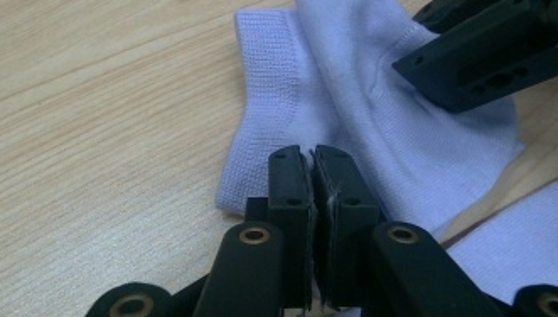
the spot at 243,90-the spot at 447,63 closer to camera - the spot at 447,63
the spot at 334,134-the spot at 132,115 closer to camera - the spot at 334,134
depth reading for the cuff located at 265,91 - 4 inches
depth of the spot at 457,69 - 4 inches
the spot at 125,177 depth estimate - 5 inches
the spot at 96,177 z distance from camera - 5 inches
